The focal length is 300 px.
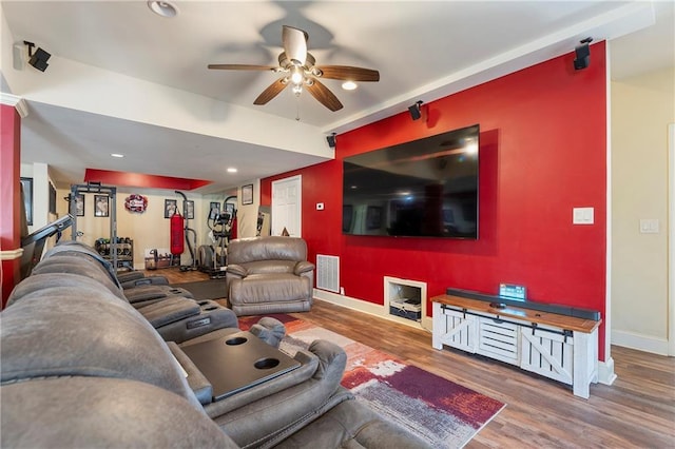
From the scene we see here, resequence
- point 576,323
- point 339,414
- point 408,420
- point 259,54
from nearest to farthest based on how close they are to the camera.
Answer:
point 339,414
point 408,420
point 576,323
point 259,54

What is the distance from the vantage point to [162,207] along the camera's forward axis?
8.48 m

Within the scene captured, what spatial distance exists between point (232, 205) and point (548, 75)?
27.6ft

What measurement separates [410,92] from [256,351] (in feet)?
10.3

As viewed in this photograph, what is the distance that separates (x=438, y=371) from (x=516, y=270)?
120cm

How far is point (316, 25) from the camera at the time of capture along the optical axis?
7.46 feet

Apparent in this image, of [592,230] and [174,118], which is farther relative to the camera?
[174,118]

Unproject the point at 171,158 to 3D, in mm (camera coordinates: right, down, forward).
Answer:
(-2631, -1044, 4703)

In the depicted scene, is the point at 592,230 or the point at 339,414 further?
the point at 592,230

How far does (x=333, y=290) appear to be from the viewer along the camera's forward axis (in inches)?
186

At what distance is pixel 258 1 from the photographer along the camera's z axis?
6.67 ft

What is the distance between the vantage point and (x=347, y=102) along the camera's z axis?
12.2ft

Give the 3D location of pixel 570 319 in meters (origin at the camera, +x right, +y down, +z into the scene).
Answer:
(1.80, 0.74, 2.30)

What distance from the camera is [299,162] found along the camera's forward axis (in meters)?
5.02

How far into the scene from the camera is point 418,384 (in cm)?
226

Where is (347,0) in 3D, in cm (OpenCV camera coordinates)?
(7, -153, 203)

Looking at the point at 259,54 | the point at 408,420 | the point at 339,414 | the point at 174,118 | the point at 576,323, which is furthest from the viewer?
the point at 174,118

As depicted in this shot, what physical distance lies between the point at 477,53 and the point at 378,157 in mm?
1522

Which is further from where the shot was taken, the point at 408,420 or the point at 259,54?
the point at 259,54

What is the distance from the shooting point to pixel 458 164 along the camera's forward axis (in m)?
2.96

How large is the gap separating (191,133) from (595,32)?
3.84 m

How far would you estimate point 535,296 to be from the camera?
267 cm

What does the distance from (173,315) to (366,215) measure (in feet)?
8.68
